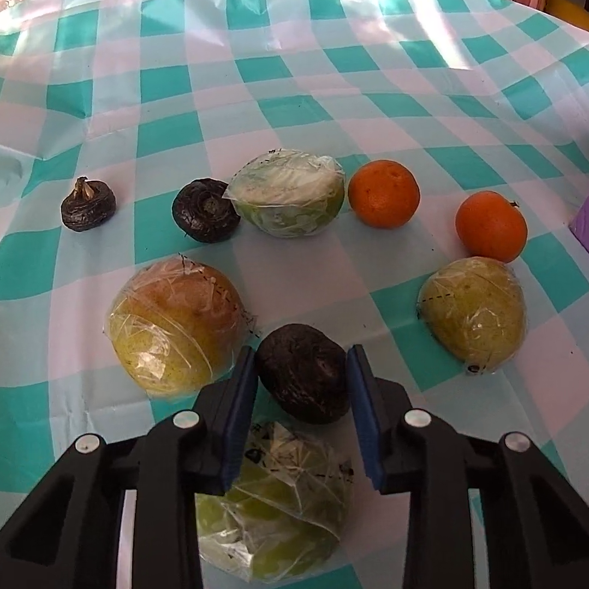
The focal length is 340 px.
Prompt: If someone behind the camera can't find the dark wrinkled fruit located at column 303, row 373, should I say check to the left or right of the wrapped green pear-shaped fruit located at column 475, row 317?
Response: Left

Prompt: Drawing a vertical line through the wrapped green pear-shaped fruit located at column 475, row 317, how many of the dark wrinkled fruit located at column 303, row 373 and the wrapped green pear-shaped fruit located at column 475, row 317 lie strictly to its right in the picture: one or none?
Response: None

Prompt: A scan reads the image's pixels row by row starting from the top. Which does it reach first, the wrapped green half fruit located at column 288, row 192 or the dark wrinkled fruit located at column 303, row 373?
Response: The wrapped green half fruit

